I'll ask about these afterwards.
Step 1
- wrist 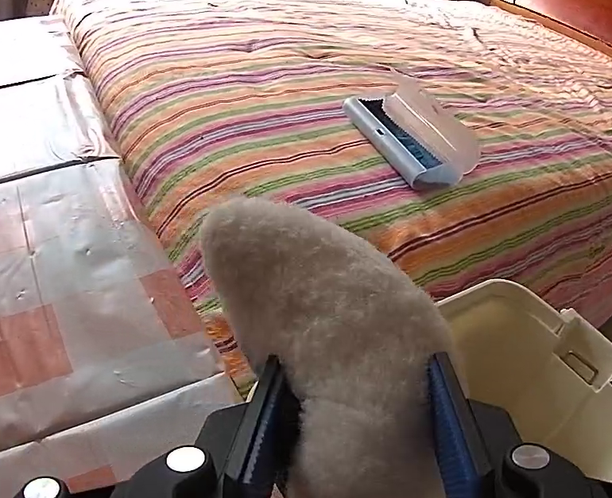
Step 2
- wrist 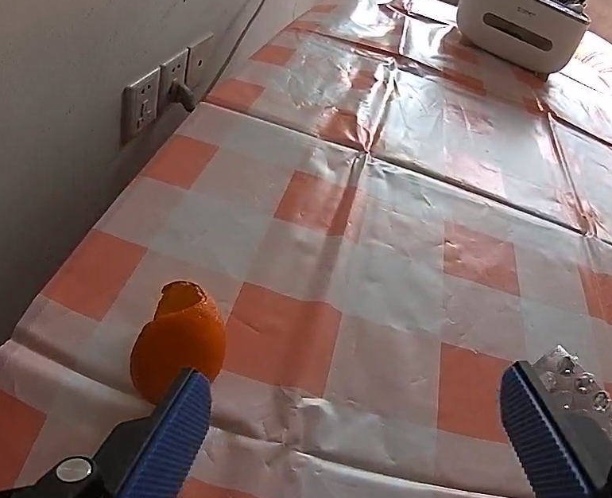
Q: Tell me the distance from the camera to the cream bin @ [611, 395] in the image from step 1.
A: Roughly 26.4 cm
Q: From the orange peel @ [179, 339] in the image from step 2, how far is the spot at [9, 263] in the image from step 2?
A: Roughly 39.5 cm
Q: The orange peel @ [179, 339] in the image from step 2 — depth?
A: Roughly 19.0 cm
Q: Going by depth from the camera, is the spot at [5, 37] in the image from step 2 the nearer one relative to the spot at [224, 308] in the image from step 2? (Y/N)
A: N
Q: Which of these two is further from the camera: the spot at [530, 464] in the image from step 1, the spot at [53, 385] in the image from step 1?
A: The spot at [53, 385] in the image from step 1
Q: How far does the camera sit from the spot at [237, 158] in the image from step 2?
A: Roughly 33.6 cm
